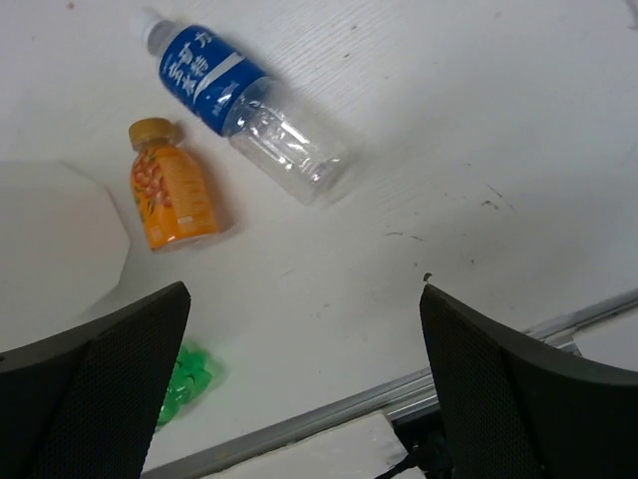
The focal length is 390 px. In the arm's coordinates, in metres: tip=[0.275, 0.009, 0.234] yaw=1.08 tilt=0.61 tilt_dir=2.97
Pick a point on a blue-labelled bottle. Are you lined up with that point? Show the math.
Blue-labelled bottle: pixel (244, 105)
Going straight down, the gripper lands at: (365, 191)
Offset right in the picture ≈ -0.096 m
Offset up in the picture ≈ 0.073 m
Picture right, in the arm's axes = (cos(yaw), sin(yaw)) = (cos(1.08), sin(1.08)) = (0.471, 0.882)
Picture up, in the arm's axes = (-sin(yaw), cos(yaw)) = (-0.882, 0.471)
Move = offset right × picture right + offset up × picture up = -0.096 × (0.471, 0.882) + 0.073 × (-0.882, 0.471) = (-0.110, -0.050) m
Target = tip + move = (0.275, 0.009) + (-0.110, -0.050) = (0.165, -0.041) m
Distance to move = √((-0.110)² + (-0.050)²) = 0.121 m
Lined up (within 0.02 m)? 0.121 ≥ 0.02, so no
